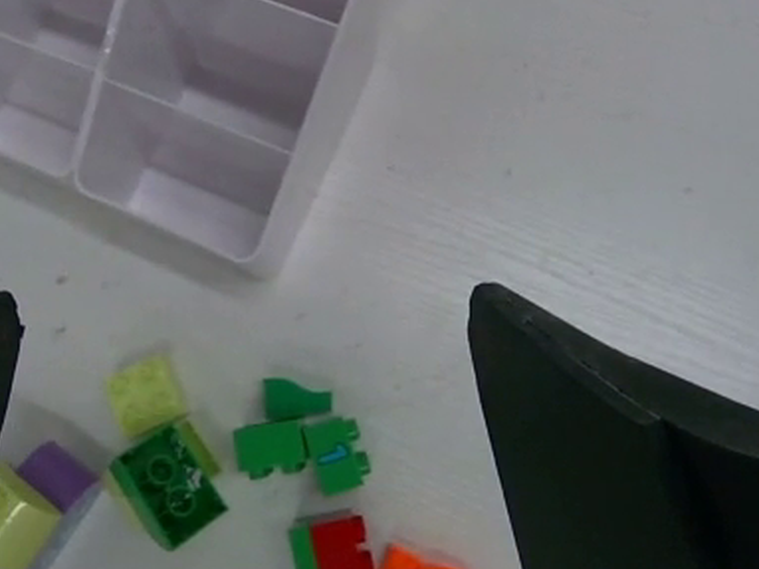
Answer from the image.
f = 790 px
- Turn the photo upside down with a half-turn. Is the green lego at (290,401) then to the right or left of the green brick at (161,476)?
= left
- If the green lego at (290,401) were shoved sideways into the green brick at (161,476), which side of the green lego at (290,401) would take the hit, left or right, as the camera sees it?
= left
